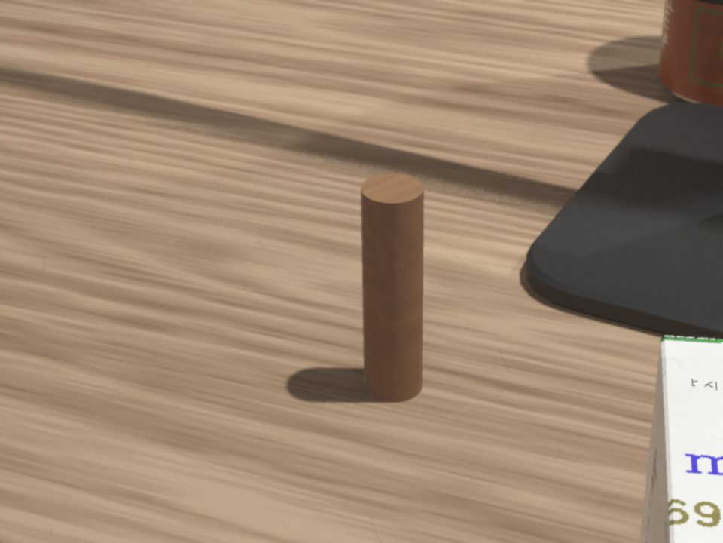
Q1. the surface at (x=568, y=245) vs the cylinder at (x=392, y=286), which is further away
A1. The surface at (x=568, y=245).

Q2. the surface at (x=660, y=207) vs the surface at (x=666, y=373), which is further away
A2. The surface at (x=660, y=207).

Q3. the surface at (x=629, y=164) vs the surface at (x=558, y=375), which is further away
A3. The surface at (x=629, y=164).

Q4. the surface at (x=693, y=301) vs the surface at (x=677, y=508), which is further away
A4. The surface at (x=693, y=301).

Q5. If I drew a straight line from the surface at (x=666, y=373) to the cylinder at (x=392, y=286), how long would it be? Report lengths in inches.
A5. 5 in.

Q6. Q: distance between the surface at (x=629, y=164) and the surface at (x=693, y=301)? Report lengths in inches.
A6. 4 in.

